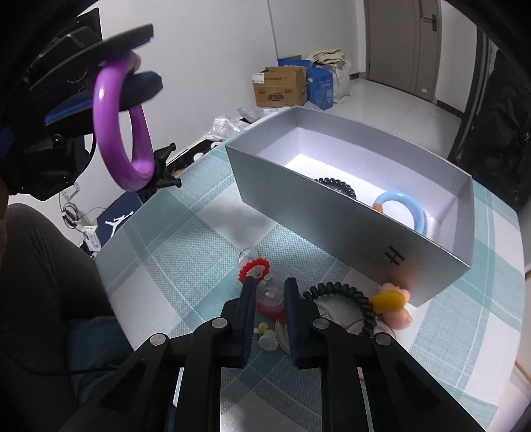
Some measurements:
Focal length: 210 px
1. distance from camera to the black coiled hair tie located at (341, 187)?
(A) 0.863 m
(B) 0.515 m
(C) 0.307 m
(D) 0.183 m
(D) 0.183 m
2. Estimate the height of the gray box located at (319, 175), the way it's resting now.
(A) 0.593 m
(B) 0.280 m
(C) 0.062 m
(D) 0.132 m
(C) 0.062 m
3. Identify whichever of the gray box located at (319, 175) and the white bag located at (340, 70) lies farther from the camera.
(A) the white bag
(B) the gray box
(A) the white bag
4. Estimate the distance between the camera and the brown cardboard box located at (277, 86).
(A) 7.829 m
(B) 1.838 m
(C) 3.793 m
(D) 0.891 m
(D) 0.891 m
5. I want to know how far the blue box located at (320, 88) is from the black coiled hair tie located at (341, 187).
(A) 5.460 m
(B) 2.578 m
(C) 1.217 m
(C) 1.217 m
